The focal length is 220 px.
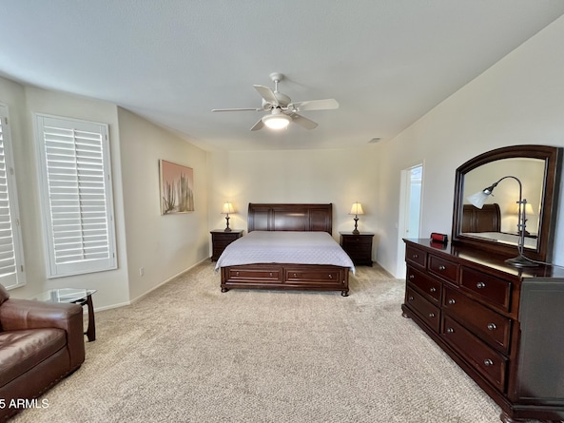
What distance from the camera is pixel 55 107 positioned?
107 inches

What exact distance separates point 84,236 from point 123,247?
46cm

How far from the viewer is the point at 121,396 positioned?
1.73 meters

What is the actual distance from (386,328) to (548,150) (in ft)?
7.22

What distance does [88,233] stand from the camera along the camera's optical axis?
9.69 feet

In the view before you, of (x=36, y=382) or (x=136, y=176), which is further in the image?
(x=136, y=176)

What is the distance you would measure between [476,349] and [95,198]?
4375mm

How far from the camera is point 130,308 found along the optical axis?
10.3ft

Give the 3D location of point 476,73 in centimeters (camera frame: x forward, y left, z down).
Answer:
(221, -192, -136)

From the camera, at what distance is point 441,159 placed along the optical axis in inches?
114

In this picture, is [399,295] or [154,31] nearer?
[154,31]

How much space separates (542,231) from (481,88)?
4.90ft

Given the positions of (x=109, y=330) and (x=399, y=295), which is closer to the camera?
(x=109, y=330)

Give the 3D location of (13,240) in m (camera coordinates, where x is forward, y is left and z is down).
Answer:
(2.46, 2.93, 0.31)

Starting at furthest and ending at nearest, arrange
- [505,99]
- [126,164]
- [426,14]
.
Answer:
[126,164], [505,99], [426,14]

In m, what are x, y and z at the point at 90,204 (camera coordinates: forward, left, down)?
(2.95, 2.51, -0.09)

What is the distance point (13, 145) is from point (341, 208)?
5496 mm

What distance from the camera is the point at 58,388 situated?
180cm

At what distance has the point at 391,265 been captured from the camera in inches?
179

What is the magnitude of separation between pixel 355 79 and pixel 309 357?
2822 mm

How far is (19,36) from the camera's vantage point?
174cm

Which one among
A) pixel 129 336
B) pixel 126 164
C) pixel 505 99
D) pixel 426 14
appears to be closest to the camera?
pixel 426 14

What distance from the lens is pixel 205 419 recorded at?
1.55 metres
